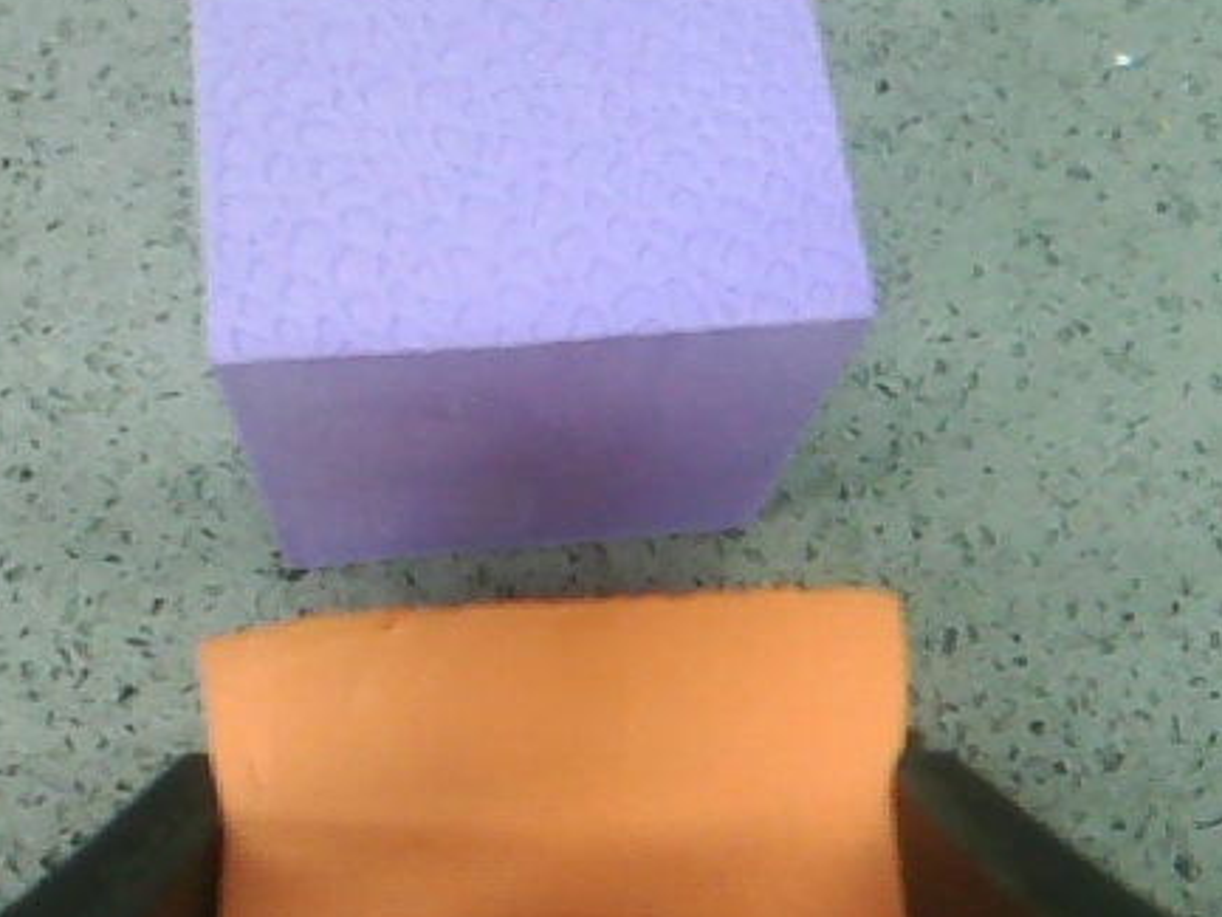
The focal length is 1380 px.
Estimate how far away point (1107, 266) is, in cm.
19.9
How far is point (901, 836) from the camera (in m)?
0.107
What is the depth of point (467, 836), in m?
0.106
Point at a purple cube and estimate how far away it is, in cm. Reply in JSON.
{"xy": [534, 249], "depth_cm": 12.6}
